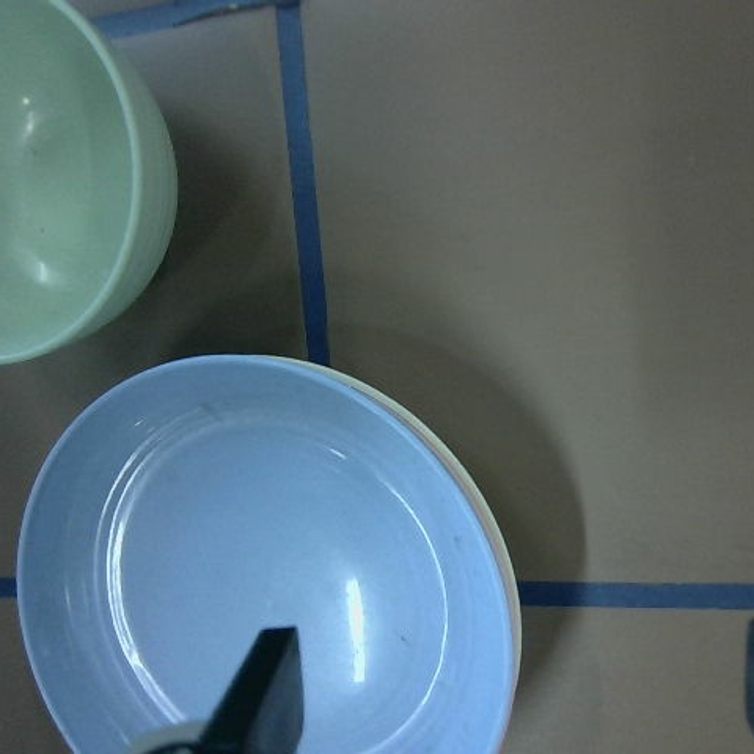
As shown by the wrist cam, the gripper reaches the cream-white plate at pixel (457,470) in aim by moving up.
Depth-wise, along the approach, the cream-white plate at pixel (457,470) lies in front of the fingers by 11 cm.
